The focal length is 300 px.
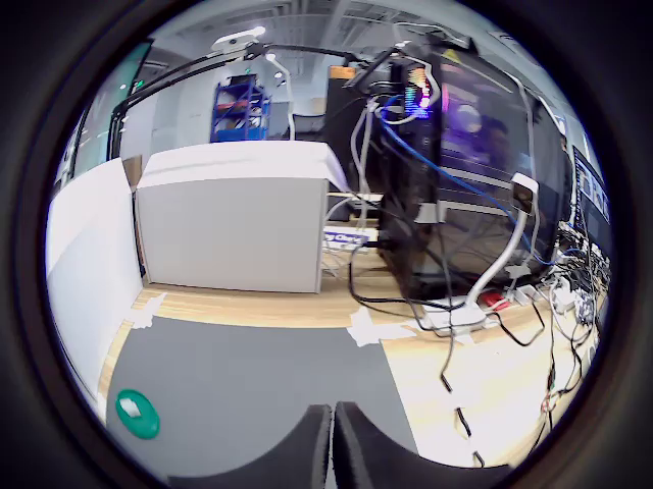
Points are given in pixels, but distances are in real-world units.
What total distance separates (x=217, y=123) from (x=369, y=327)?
4.271 m

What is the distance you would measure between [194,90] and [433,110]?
4251 mm

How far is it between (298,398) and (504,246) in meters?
0.446

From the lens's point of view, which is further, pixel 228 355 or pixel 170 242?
pixel 170 242

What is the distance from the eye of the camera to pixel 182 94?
3.083m

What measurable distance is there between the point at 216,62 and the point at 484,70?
47.5 cm

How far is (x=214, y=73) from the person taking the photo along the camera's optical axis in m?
3.057

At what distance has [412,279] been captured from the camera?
1.492 feet

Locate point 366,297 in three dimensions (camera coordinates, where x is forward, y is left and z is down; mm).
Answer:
(465, -60, 73)

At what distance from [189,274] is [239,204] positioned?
0.165 metres

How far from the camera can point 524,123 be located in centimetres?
34.4

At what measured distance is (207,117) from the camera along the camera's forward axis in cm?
339.9

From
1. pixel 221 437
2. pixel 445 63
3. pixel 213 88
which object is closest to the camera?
pixel 221 437

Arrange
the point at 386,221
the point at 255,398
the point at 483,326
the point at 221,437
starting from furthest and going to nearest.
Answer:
1. the point at 386,221
2. the point at 483,326
3. the point at 255,398
4. the point at 221,437

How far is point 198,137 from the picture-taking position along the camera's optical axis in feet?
11.506

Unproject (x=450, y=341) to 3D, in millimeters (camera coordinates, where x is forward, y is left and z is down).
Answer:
(370, -177, 131)

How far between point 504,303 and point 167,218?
0.634m

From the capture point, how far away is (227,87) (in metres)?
3.371

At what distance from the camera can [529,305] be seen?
441mm

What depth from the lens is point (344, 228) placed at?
2.524 ft

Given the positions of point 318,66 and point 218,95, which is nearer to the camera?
point 218,95

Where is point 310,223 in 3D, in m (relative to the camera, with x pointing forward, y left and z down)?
(0.431, 0.028, -0.043)

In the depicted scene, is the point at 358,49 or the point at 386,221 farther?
the point at 358,49
